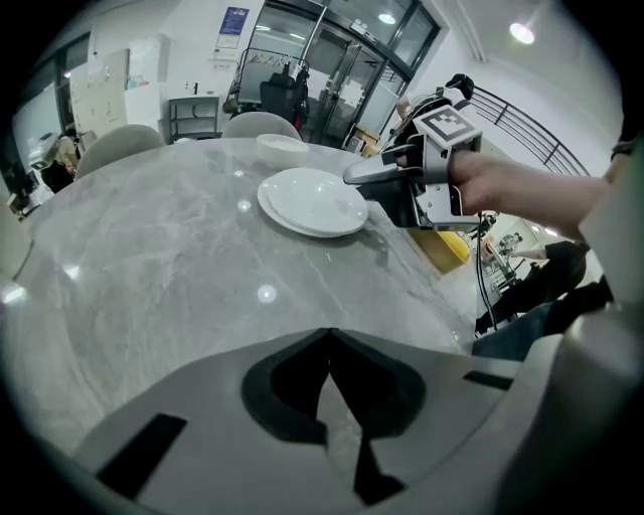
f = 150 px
Measure the spot at pixel (338,272) to the spot at pixel (326,320), straight line.
A. 2.7 centimeters B. 3.9 centimeters C. 5.8 centimeters D. 8.5 centimeters
C. 5.8 centimeters
Need depth of the spot at pixel (424,237) from the camera.
A. 27.6 centimeters B. 12.6 centimeters C. 60.4 centimeters
A. 27.6 centimeters
Give an estimate of the distance between the spot at pixel (236,145) and the spot at pixel (424,237).
A. 47.0 centimeters B. 75.8 centimeters
A. 47.0 centimeters
camera to the spot at pixel (326,320) distance pls
A. 13.4 centimeters B. 27.6 centimeters C. 57.0 centimeters D. 117.8 centimeters
A. 13.4 centimeters
